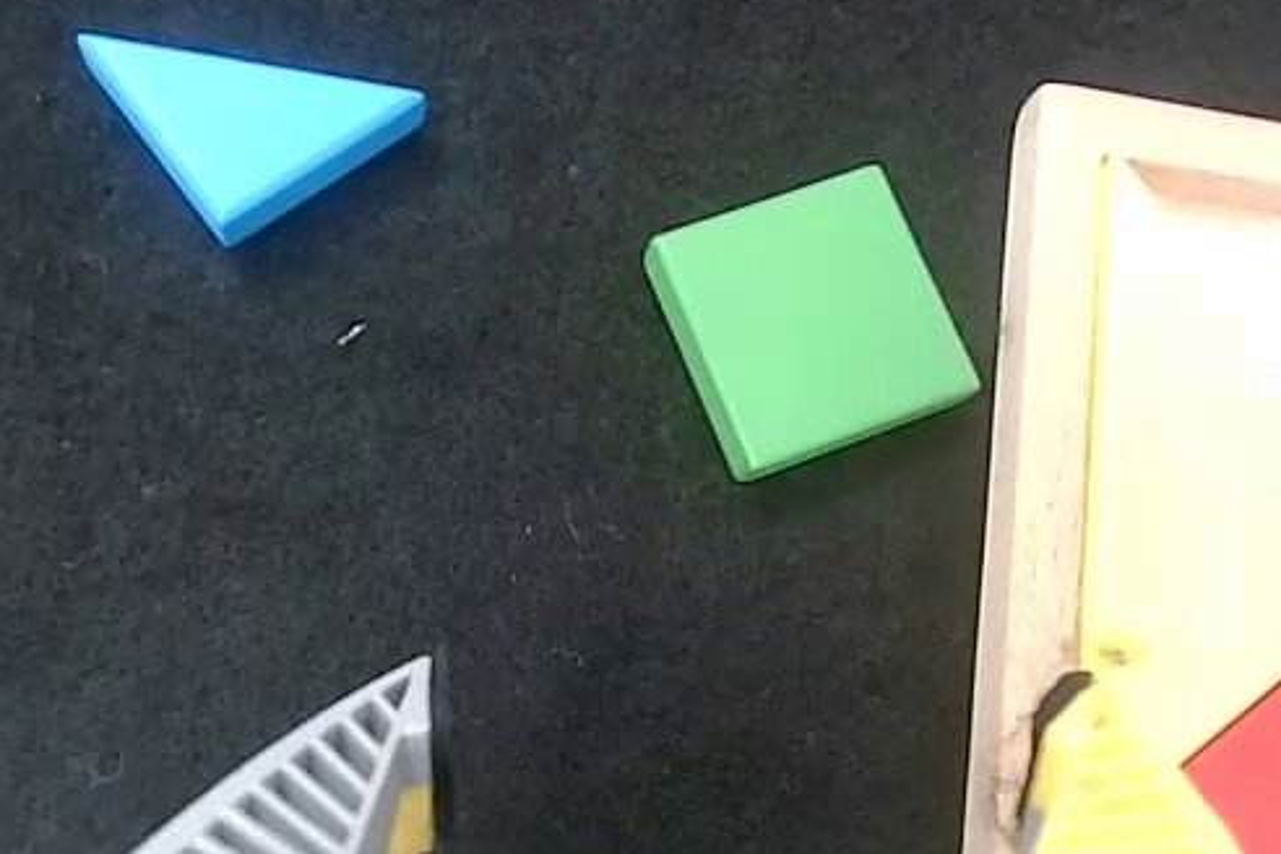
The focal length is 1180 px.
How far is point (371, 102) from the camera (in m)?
0.161
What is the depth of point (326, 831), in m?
0.102
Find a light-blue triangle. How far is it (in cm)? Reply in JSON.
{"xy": [259, 126], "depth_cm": 15.9}
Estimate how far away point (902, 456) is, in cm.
16.5
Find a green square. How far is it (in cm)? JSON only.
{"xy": [808, 316], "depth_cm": 15.9}
